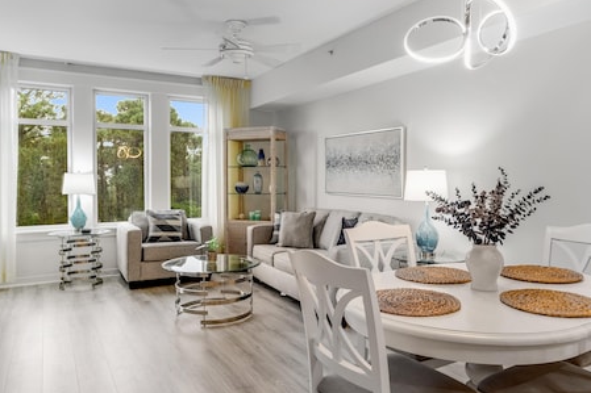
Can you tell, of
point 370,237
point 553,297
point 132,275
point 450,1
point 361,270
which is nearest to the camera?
point 361,270

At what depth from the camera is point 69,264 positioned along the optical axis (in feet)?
17.2

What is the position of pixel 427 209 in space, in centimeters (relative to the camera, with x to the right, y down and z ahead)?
(110, 11, 382)

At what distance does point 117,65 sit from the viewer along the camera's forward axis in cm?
564

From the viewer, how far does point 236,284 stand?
5177mm

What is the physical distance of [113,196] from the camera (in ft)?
19.6

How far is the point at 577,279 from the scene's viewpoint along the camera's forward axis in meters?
2.03

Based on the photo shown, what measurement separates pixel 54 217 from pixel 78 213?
502 mm

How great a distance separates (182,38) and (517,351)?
414 centimetres

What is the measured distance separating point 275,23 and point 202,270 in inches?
89.7

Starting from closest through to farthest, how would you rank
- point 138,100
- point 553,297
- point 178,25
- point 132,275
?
point 553,297 < point 178,25 < point 132,275 < point 138,100

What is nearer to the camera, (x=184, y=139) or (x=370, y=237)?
(x=370, y=237)

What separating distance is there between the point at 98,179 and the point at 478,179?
4.54 meters

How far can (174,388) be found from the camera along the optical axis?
8.99 ft

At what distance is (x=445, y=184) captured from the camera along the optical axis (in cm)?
364

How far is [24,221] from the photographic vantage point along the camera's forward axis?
5.55 meters

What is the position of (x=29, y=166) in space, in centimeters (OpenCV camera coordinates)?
(-315, -36, 550)

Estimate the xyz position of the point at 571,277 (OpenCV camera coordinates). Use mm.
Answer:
(1248, 367, 2051)

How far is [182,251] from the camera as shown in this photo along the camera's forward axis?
5.43 meters

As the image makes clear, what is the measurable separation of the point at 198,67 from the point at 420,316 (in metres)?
4.93

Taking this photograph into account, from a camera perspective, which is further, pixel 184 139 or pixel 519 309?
pixel 184 139

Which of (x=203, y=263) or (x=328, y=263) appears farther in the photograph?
(x=203, y=263)

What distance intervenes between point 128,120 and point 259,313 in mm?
3333
